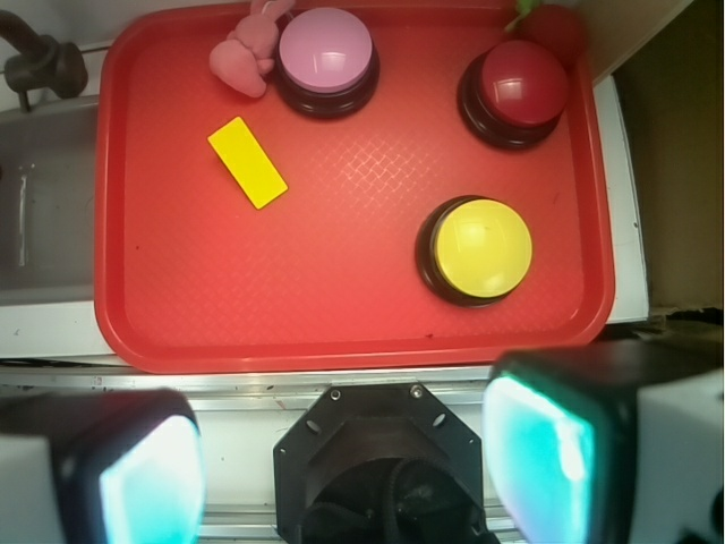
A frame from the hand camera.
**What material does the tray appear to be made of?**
The tray appears to be made of plastic.

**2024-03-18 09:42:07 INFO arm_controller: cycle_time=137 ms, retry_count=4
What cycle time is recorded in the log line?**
The recorded cycle time is 137 ms.

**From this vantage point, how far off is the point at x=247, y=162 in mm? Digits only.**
284

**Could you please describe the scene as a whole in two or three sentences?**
A red tray with rounded corners lies beside a grey basin with a dark tap, and several colourful objects are placed on it. Pink, red and yellow domed buttons with dark bases are spread across the tray, along with a yellow rectangular block, a pink animal-like figure and a round red object with a bit of green. Dark gripper parts with glowing, bluish-green surfaces appear along the lower edge.

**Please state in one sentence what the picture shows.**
The picture shows a red tray viewed from above, holding three round push buttons, a yellow block, a small pink figure and a round red object, with parts of a gripper visible at the bottom.

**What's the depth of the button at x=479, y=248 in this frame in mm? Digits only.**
261

